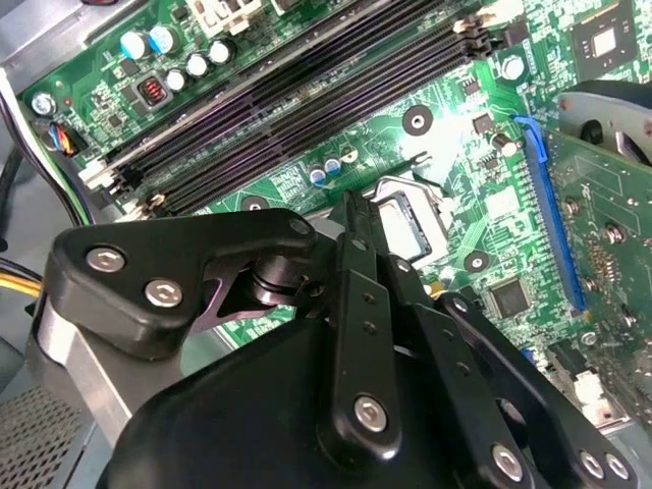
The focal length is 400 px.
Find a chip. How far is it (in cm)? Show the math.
Location: (510, 301)
Edges: (495, 306), (523, 292)
Size in the image = √((523 - 495)² + (306 - 292)²) = 31 px
Real size ≈ 1.5 cm
Distance = focal length × real size / size in the image = 400 × 1.5 / 31 = 19.4 cm
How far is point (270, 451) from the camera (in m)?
0.058
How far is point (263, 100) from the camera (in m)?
0.144
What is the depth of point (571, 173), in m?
0.140
